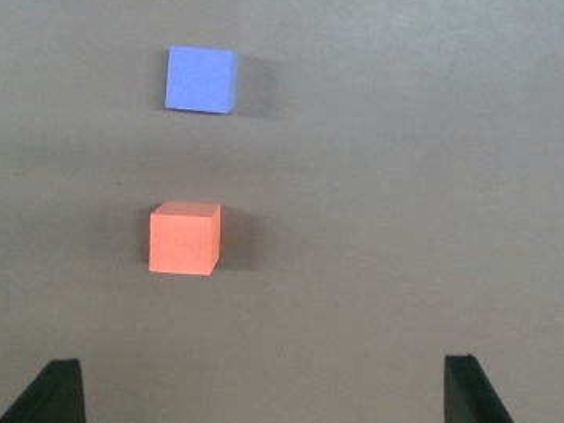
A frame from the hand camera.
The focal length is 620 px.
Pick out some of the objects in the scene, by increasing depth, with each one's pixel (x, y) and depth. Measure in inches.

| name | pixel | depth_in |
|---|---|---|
| blue cube | [198, 80] | 23.4 |
| orange cube | [184, 236] | 23.9 |

